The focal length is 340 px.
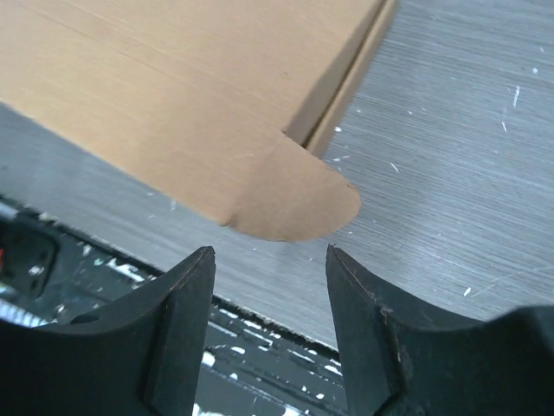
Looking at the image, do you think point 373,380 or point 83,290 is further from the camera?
point 83,290

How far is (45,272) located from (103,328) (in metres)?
0.384

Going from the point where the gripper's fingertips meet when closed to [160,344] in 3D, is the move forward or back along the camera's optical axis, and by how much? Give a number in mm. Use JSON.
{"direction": "back", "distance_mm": 68}

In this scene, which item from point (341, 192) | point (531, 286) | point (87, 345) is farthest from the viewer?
point (531, 286)

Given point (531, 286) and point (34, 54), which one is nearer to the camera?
point (34, 54)

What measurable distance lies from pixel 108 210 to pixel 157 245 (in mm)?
70

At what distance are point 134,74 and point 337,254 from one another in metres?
0.146

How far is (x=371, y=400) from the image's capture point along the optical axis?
83mm

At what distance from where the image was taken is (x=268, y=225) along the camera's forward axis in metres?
0.171

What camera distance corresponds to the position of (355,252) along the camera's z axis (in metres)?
0.313

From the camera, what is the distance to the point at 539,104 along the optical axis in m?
0.282

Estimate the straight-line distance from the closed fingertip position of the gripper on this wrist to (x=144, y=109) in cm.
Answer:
10.2

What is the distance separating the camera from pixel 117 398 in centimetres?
6.4

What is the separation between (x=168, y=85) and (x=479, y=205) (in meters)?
0.267

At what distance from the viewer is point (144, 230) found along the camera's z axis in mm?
356

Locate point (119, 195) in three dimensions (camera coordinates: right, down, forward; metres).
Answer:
(-0.163, -0.018, 0.362)

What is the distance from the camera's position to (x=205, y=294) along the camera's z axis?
132mm

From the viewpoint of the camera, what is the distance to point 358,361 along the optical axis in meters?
0.095

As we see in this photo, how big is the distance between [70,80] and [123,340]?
0.578ft

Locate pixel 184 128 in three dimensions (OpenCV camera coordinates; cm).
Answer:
(-4.6, -4.3, 17.7)

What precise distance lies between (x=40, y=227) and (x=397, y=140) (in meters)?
0.391

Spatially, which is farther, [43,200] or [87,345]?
[43,200]

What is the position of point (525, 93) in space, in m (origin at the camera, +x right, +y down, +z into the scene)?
(0.213, -0.100, 0.284)

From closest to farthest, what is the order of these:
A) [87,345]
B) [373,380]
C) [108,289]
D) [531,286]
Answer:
[87,345], [373,380], [531,286], [108,289]

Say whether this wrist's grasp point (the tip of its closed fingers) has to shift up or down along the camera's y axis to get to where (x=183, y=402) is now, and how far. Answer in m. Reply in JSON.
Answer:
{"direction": "down", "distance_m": 0.039}

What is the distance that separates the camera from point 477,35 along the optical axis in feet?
0.956

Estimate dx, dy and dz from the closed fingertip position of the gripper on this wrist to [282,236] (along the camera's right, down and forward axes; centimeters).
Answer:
(0.7, -0.6, 2.2)
